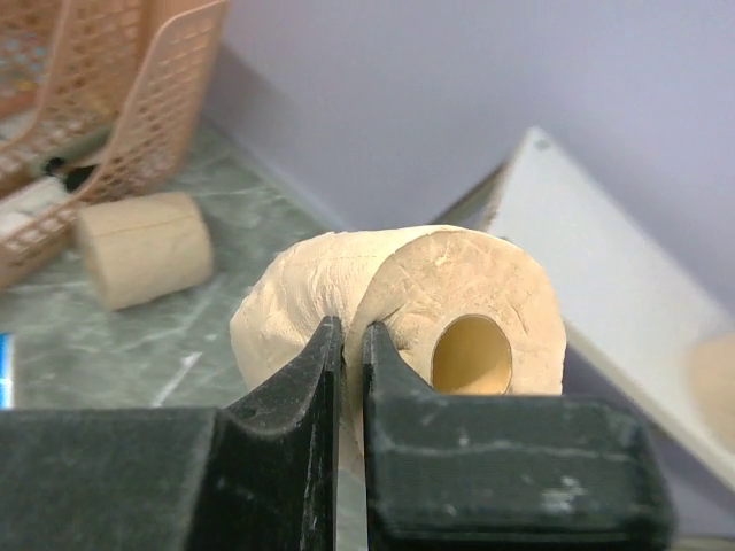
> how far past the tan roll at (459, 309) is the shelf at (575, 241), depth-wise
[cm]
23.0 cm
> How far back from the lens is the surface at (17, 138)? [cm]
44.9 cm
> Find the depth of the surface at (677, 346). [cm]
40.1 cm
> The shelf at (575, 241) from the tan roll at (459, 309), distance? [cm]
27.3 cm
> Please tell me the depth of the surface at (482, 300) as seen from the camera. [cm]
16.2 cm
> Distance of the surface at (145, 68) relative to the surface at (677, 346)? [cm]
53.8 cm
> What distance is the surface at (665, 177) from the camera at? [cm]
48.0 cm
